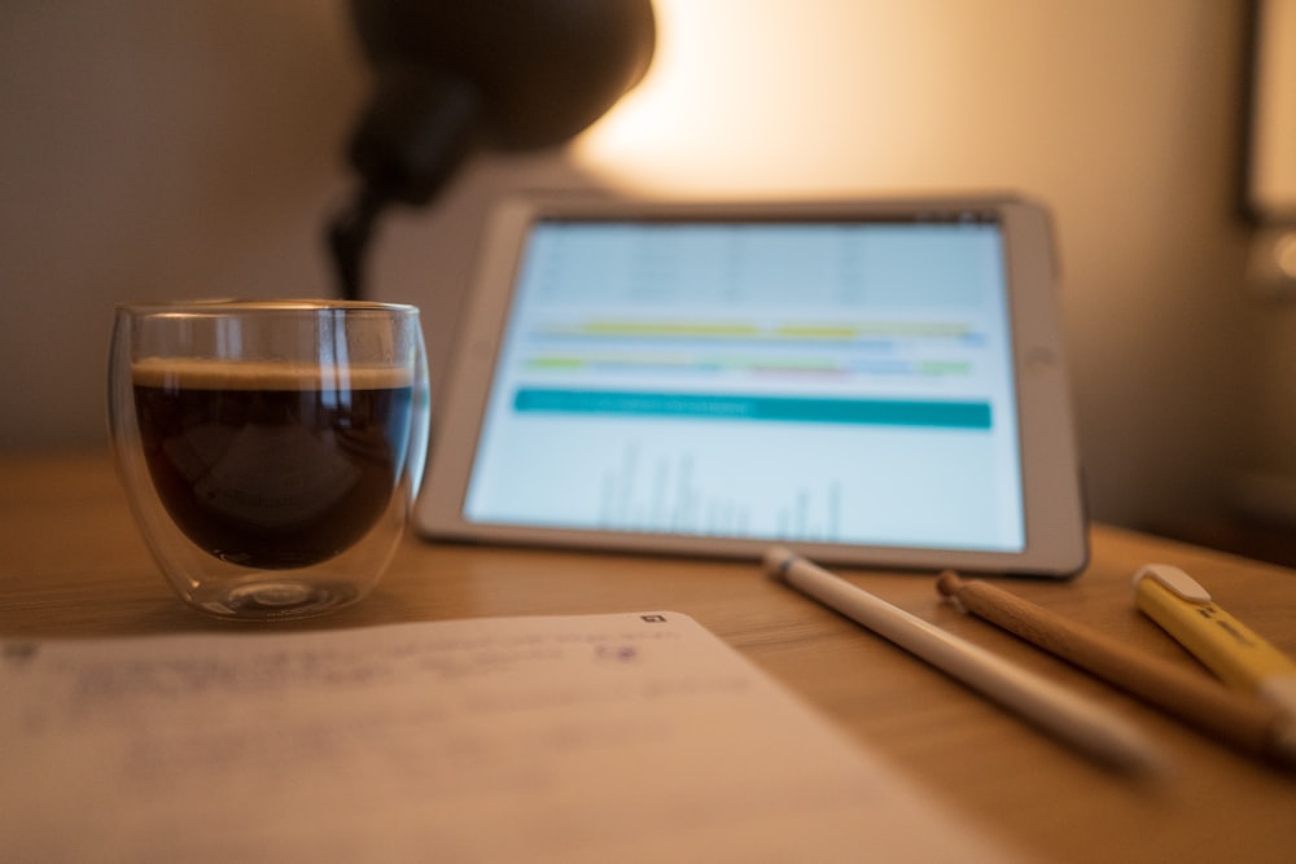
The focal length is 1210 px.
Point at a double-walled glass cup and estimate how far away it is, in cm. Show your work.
Location: (270, 446)
Edges: (220, 301), (327, 609)
Span in pixels = √((327 − 220)² + (609 − 301)²) = 326 px
True span ≈ 10.2 cm
Depth = focal length × true span / span in pixels = 1210 × 10.2 / 326 = 37.9 cm
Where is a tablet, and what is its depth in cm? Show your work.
Location: (762, 382)
Edges: (451, 377), (1068, 398)
Span in pixels = √((1068 − 451)² + (398 − 377)²) = 617 px
True span ≈ 25.2 cm
Depth = focal length × true span / span in pixels = 1210 × 25.2 / 617 = 49.4 cm
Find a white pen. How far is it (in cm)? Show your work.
Location: (975, 667)
Edges: (765, 555), (1161, 764)
Span in pixels = √((1161 − 765)² + (764 − 555)²) = 448 px
True span ≈ 11.6 cm
Depth = focal length × true span / span in pixels = 1210 × 11.6 / 448 = 31.3 cm
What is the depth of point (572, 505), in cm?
47.9
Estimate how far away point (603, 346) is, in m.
0.515
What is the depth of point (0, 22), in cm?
60.6
